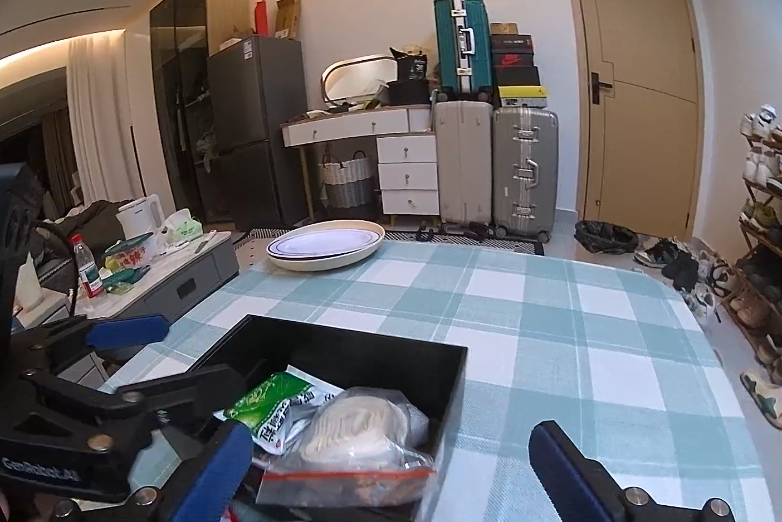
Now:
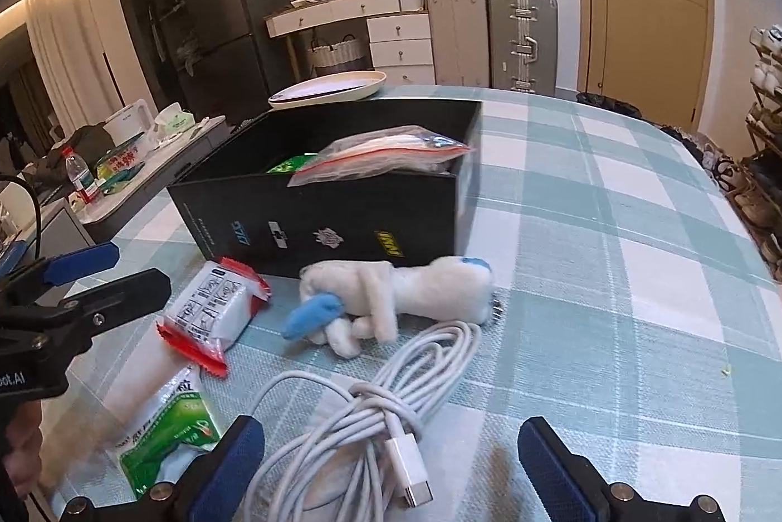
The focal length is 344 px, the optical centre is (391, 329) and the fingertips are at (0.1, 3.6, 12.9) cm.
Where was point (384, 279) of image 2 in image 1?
out of view
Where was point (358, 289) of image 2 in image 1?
out of view
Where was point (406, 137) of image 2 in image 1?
[379, 445]
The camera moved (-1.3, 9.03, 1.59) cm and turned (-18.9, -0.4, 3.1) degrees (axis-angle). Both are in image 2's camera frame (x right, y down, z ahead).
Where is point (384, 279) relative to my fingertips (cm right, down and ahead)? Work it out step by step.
Same point in image 1: out of view, so can't triangulate
Depth ≈ 14.7 cm
Right of the camera = (x - centre x) * depth / focal length = (384 - 391) * 14.7 / 344 = -0.3 cm
Down from the camera = (y - centre y) * depth / focal length = (279 - 329) * 14.7 / 344 = -2.1 cm
Offset = (right, down, depth) - fingertips = (-0.3, -2.1, 14.7) - (0.1, 3.6, 12.9) = (-0.4, -5.7, 1.8) cm
Between the fingers? no
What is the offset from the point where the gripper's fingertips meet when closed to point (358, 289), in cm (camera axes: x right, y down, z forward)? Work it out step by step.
Same point in image 1: out of view, so can't triangulate
Depth ≈ 15.4 cm
Right of the camera = (x - centre x) * depth / focal length = (358 - 391) * 15.4 / 344 = -1.5 cm
Down from the camera = (y - centre y) * depth / focal length = (289 - 329) * 15.4 / 344 = -1.8 cm
Offset = (right, down, depth) - fingertips = (-1.5, -1.8, 15.4) - (0.1, 3.6, 12.9) = (-1.6, -5.4, 2.5) cm
Between the fingers? no
